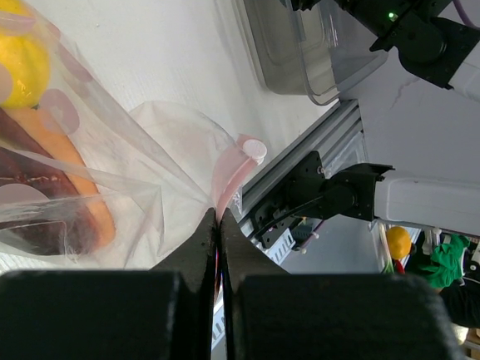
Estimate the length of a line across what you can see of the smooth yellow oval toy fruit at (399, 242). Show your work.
Actual size ≈ 6.2 cm
Endpoints: (388, 245), (411, 239)
Size in pixels = sqrt((411 - 388)^2 + (245 - 239)^2) = 24 px
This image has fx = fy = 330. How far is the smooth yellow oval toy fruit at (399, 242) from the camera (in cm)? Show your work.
Distance from the camera = focal length * actual size / size in pixels = 330 * 6.2 / 24 = 85.2 cm
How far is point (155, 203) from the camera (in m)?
0.350
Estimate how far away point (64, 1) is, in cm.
28.3
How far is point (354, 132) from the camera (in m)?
0.705
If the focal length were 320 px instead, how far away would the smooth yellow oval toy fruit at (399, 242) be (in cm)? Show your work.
Distance from the camera = focal length * actual size / size in pixels = 320 * 6.2 / 24 = 82.7 cm
